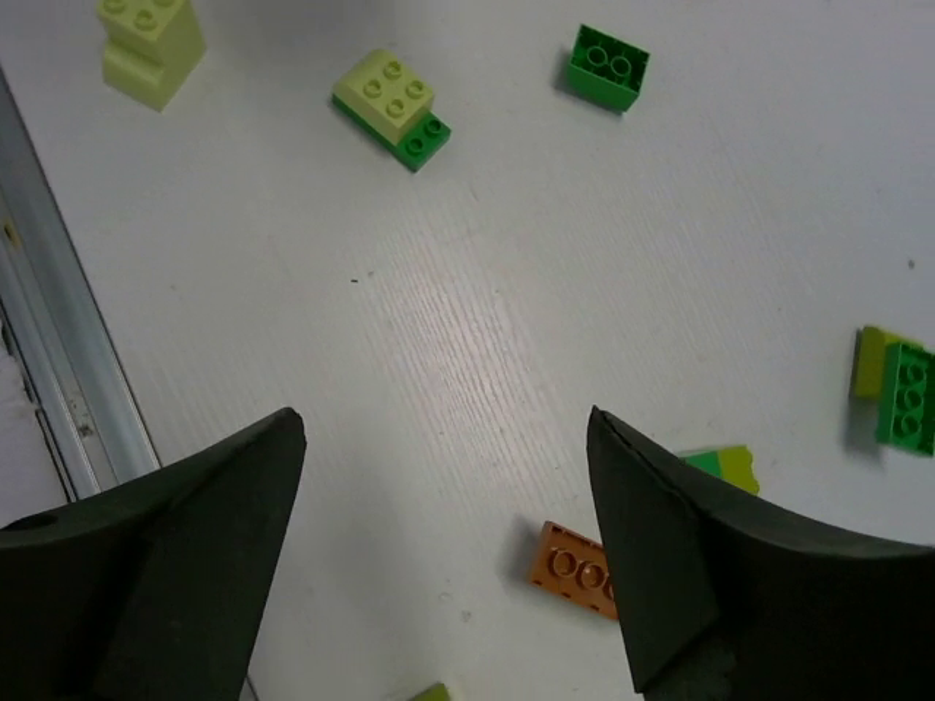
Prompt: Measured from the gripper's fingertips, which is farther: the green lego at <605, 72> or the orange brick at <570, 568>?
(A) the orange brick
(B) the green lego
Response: (B)

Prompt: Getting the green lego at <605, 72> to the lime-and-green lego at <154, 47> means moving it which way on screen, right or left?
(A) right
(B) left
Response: (B)

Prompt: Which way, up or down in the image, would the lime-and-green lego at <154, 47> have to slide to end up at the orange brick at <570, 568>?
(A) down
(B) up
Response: (A)

